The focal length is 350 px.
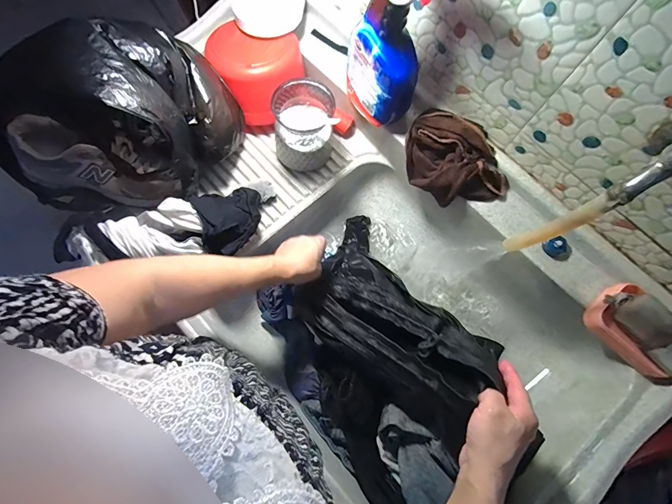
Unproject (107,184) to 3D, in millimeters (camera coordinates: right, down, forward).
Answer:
(-372, -109, 559)

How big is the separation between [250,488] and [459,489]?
24.7 centimetres

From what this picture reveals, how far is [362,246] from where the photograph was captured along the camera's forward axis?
2.388ft

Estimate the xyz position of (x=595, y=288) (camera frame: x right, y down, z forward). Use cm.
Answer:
(39.7, 5.7, 54.4)

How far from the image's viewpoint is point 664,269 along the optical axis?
0.50m

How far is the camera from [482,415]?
0.37m

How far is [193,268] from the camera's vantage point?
394mm

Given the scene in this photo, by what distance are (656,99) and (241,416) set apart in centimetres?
49.1

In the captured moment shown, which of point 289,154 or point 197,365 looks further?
point 289,154

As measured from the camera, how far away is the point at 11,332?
0.611 ft

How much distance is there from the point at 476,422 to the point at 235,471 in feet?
0.87

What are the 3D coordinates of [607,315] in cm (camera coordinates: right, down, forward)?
(39.1, 9.2, 51.3)

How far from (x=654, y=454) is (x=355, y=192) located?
0.63 meters

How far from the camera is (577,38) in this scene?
380mm

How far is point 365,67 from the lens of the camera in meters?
0.54

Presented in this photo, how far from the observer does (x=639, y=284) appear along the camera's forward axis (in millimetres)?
531

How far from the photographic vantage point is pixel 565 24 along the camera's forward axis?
1.245 feet

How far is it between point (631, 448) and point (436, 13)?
0.64 meters

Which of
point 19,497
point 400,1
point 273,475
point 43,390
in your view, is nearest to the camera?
point 19,497

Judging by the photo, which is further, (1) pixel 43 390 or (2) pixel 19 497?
(1) pixel 43 390

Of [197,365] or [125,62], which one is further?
[125,62]

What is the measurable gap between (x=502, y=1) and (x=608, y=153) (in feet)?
0.73

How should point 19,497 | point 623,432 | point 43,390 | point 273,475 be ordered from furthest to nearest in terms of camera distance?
point 623,432, point 273,475, point 43,390, point 19,497
